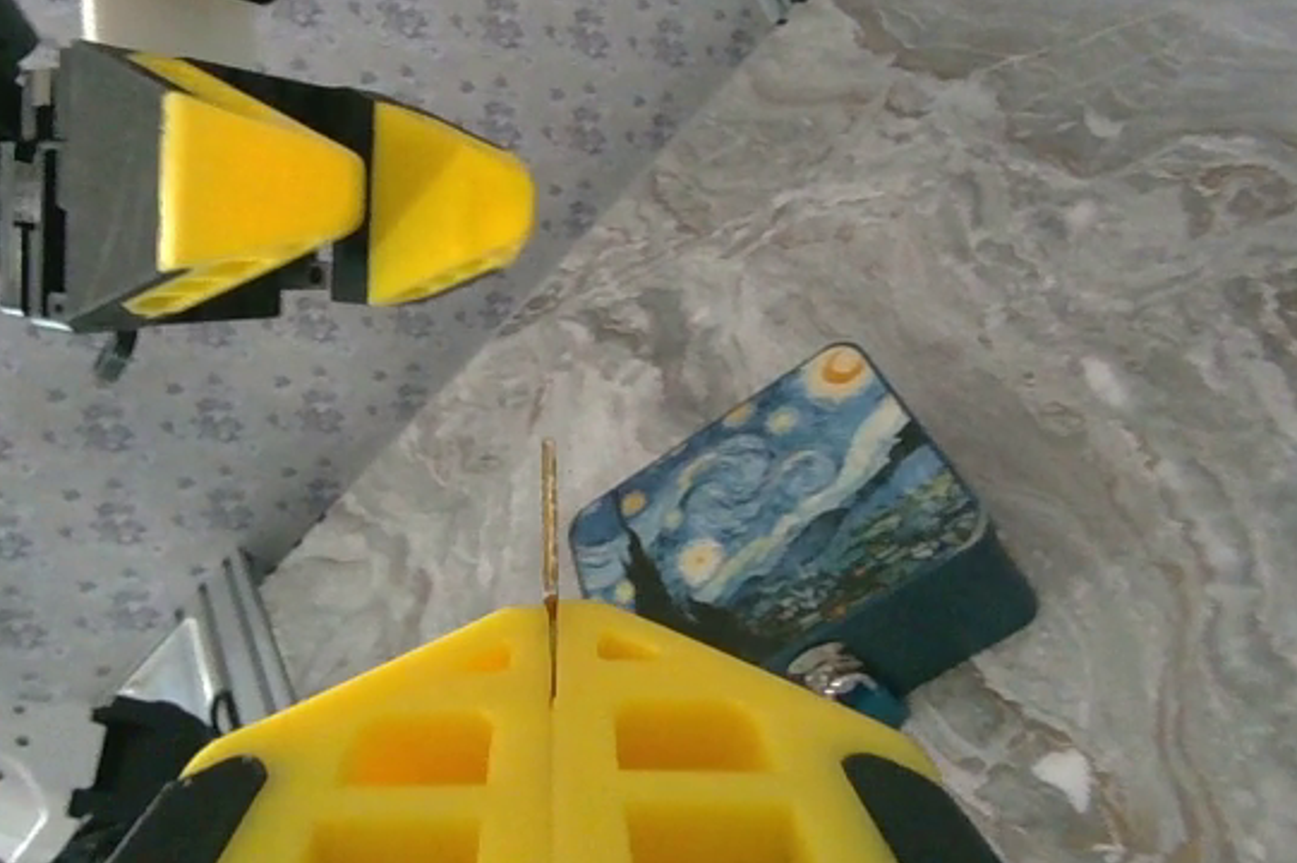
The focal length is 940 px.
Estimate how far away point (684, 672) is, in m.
0.07
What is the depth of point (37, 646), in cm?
73.6
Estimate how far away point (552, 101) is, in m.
0.80
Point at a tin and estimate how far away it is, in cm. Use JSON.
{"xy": [792, 514], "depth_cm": 40.4}
